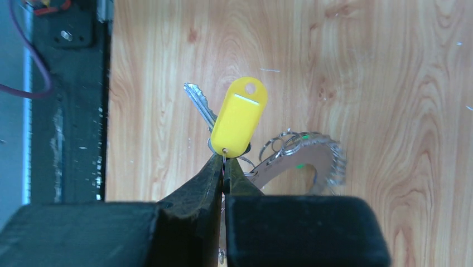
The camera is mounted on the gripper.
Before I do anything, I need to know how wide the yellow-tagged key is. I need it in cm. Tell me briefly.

2.2 cm or so.

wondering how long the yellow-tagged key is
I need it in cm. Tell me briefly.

Approximately 4.3 cm.

